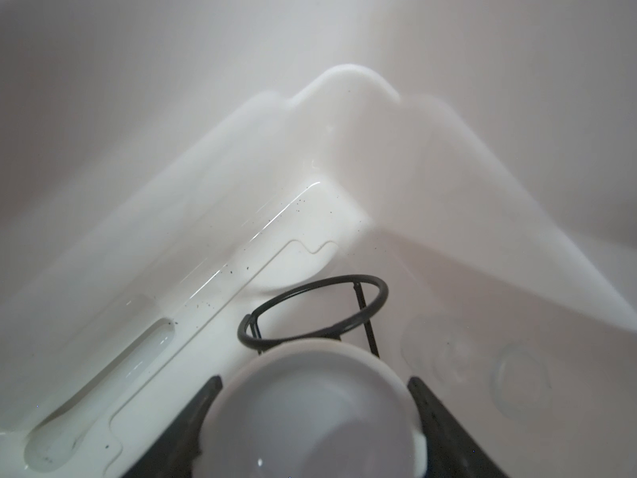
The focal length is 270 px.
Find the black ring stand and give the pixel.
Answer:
(244, 336)

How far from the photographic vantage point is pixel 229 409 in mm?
71

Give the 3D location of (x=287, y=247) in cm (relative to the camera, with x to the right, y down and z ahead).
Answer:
(-2.4, 0.6, 20.5)

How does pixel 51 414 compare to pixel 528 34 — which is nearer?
pixel 528 34

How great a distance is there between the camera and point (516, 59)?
0.079 m

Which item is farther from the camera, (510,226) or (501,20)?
(510,226)

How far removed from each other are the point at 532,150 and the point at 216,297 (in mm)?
191

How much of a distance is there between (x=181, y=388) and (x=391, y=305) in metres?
0.162

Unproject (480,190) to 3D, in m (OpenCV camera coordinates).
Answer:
(0.070, -0.019, 0.117)

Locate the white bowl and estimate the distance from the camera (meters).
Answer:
(313, 422), 0.079 meters

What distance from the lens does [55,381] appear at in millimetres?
161

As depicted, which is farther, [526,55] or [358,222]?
[358,222]

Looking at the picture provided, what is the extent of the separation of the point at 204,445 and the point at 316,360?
3.4cm

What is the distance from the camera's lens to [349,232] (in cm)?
21.3

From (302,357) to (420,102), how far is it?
100 millimetres

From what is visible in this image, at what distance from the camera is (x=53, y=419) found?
16.0 cm

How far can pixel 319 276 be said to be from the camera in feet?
0.674

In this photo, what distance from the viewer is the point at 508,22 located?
7.5 centimetres

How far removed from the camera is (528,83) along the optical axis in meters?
0.081
